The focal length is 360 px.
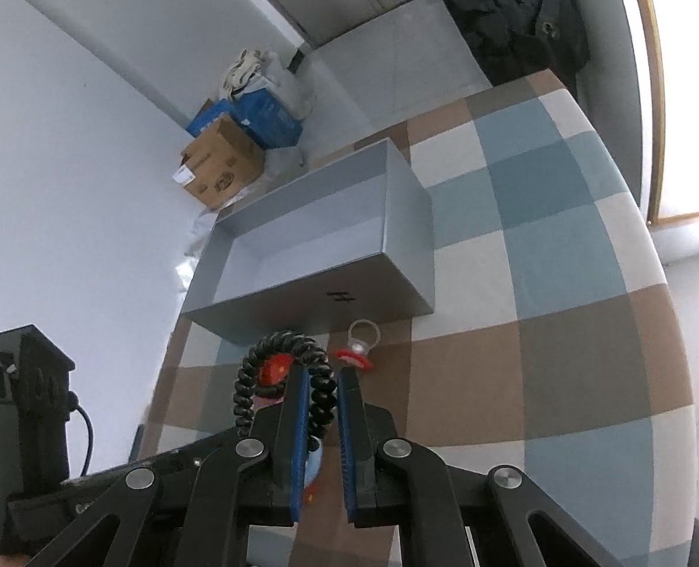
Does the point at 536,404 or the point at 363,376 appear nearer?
the point at 536,404

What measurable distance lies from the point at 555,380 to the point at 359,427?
0.378 ft

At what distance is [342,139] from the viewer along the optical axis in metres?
1.259

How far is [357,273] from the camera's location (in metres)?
0.182

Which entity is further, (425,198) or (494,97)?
(494,97)

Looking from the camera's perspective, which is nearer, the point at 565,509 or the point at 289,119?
the point at 565,509

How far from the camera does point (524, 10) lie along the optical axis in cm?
29.3

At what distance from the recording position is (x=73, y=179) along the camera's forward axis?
0.852 metres

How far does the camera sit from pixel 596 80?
0.359 meters

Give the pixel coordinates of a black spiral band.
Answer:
(323, 385)

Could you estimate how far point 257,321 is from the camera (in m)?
0.246

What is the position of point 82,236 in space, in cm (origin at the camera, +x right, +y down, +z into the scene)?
(-81.6, -14.8, 87.2)

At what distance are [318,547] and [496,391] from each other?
130mm

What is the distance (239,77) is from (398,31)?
37.21 inches

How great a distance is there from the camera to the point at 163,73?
1.205 meters

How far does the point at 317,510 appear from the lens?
17.8 cm

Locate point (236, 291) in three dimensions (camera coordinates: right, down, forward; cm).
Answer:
(-10.1, 0.7, 31.2)

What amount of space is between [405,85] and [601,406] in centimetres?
137.3
